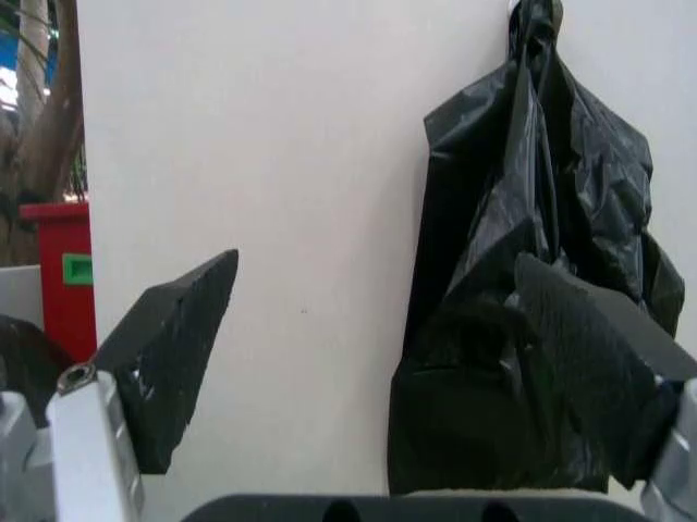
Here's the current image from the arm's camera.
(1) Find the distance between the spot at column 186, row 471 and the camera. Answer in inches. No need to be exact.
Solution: Around 20 inches.
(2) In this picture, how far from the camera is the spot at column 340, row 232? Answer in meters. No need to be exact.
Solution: Roughly 0.48 meters from the viewpoint.
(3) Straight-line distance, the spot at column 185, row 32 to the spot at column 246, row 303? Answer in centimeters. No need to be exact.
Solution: Just about 27 centimeters.
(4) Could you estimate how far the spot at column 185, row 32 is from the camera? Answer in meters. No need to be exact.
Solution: About 0.44 meters.
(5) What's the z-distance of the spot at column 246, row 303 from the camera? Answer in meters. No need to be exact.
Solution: Estimated at 0.48 meters.
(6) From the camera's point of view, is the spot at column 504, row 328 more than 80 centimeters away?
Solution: No
